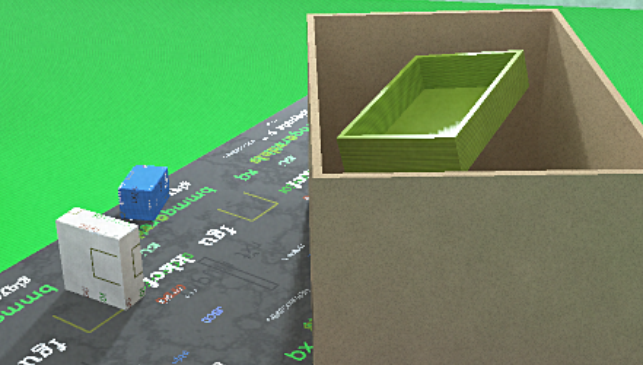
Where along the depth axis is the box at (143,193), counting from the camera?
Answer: roughly 1.119 metres
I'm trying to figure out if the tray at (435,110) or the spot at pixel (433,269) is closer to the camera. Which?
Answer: the spot at pixel (433,269)
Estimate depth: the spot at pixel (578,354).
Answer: roughly 0.820 metres
